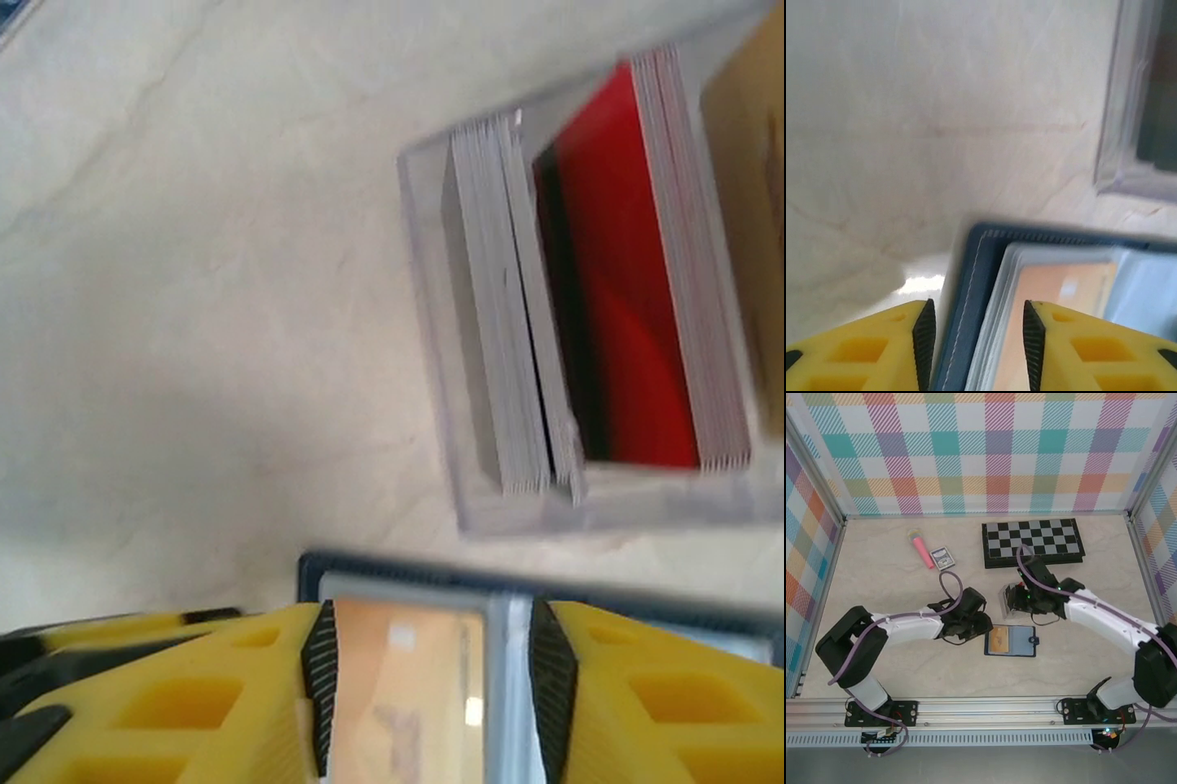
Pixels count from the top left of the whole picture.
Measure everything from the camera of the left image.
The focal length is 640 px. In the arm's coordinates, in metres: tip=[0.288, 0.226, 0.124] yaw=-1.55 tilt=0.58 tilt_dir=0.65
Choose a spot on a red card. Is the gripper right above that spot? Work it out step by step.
Red card: pixel (625, 310)
Where the gripper would land: (563, 507)
Error right in the picture: about 0.023 m
Error up in the picture: about 0.055 m
Picture right, in the arm's axes = (cos(yaw), sin(yaw)) = (cos(-1.55), sin(-1.55)) = (0.021, -1.000)
Picture up, in the arm's axes = (-sin(yaw), cos(yaw)) = (1.000, 0.021)
Move = error right * picture right + error up * picture up = 0.023 * (0.021, -1.000) + 0.055 * (1.000, 0.021) = (0.055, -0.022) m
Target = tip + move = (0.288, 0.226) + (0.055, -0.022) = (0.343, 0.204) m
Length of the move = sqrt(0.055^2 + (-0.022)^2) = 0.059 m
Lined up (within 0.02 m)? 0.059 >= 0.02, so no
